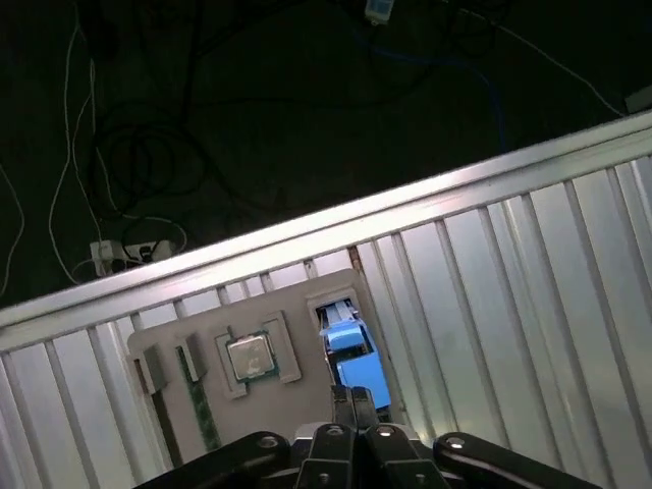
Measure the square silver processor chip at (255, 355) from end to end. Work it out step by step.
True size: about 3.4 cm
Opposite edges: (231, 363), (270, 351)
Apparent size = sqrt((270 - 231)^2 + (363 - 351)^2) = 41 px
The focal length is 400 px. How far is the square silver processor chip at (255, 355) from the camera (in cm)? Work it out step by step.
Depth = focal length * true size / apparent size = 400 * 3.4 / 41 = 33.2 cm
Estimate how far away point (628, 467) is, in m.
0.355
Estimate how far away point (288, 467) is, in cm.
10.5
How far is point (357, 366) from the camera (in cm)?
19.4
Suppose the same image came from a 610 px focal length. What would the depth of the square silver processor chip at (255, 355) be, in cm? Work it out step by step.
Depth = focal length * true size / apparent size = 610 * 3.4 / 41 = 50.6 cm
